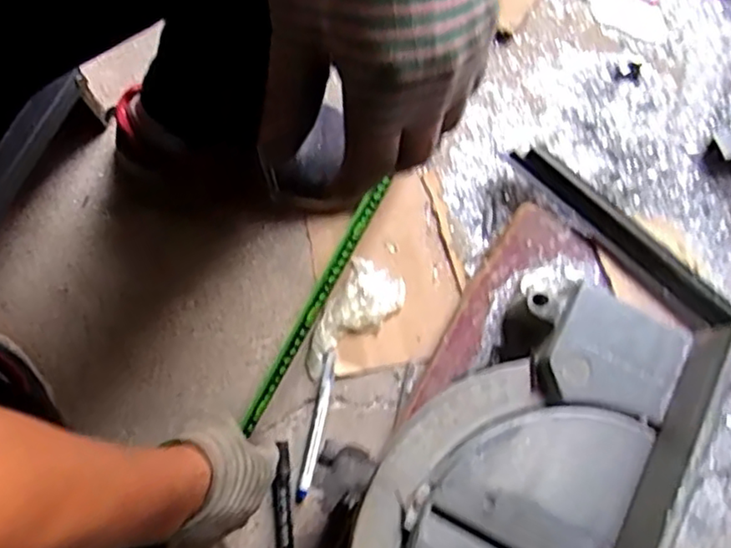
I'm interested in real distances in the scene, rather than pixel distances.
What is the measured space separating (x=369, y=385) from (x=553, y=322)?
0.194 meters

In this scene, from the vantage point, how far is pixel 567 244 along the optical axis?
684mm

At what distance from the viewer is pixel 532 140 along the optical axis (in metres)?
0.755

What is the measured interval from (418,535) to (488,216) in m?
0.348

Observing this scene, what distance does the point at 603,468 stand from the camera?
0.555 m

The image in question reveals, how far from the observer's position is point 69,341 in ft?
2.202

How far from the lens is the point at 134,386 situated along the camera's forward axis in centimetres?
65.4

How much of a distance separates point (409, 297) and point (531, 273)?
126 millimetres

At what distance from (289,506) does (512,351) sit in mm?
260

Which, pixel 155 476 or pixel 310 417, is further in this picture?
pixel 310 417

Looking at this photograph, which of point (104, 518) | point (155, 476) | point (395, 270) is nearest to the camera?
point (104, 518)

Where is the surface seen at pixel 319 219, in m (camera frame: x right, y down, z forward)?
(-0.049, -0.059, 0.701)

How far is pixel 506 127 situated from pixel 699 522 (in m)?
0.443

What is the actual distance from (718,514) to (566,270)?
25.7cm

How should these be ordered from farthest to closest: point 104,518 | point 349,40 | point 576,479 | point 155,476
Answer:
point 576,479 → point 155,476 → point 104,518 → point 349,40

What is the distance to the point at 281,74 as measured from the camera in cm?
28.5

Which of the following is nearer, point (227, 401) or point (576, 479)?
point (576, 479)

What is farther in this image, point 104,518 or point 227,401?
point 227,401

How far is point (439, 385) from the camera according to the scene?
63.8 cm

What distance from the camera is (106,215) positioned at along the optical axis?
2.329 ft

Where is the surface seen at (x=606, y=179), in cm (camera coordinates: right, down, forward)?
(27.0, -10.6, 73.9)

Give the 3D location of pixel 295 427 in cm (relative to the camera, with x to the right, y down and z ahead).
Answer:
(-7.0, 15.3, 65.4)

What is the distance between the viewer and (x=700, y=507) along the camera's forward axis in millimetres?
551
